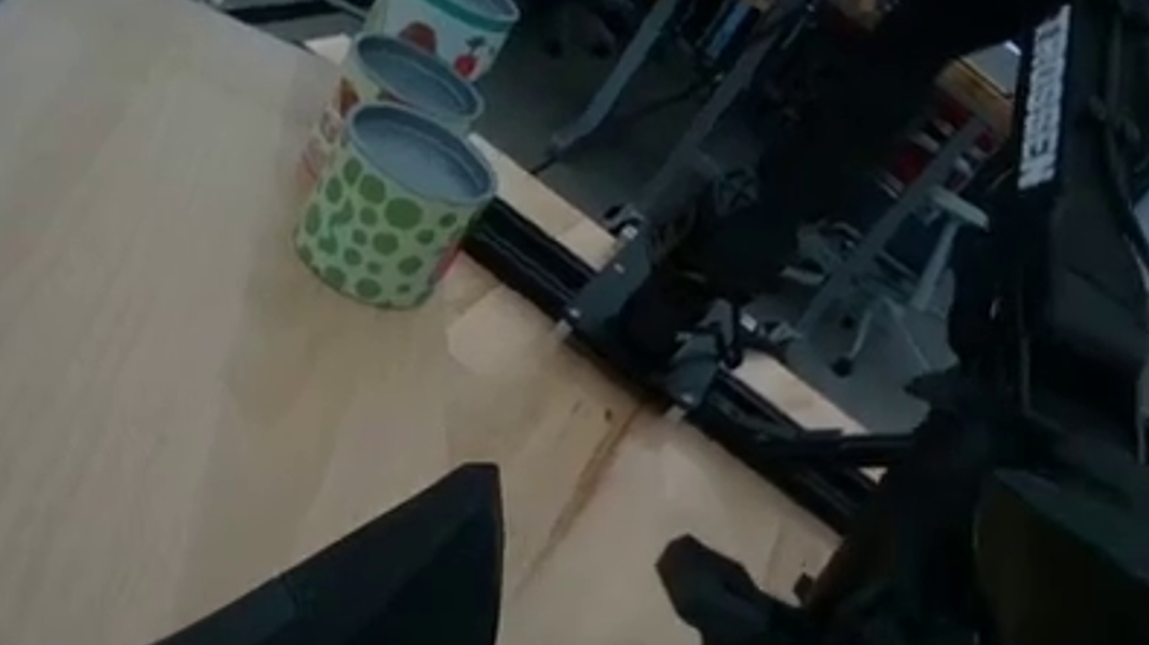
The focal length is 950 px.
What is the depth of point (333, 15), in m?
2.980
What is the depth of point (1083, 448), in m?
0.346
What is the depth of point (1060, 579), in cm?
8.9
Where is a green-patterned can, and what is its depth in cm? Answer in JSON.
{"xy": [397, 201], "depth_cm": 35.7}
